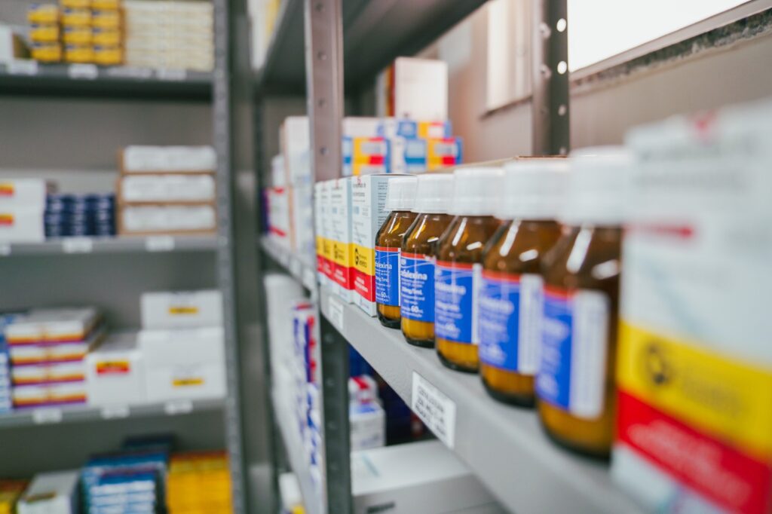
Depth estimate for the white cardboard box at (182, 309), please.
122.4 cm, roughly.
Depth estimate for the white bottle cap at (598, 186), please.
25.8 cm, roughly.
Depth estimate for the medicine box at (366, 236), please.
48.6 cm, roughly.
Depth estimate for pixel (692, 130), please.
22.4 cm, roughly.
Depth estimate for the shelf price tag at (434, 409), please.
35.4 cm, roughly.
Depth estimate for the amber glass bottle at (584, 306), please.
25.5 cm, roughly.
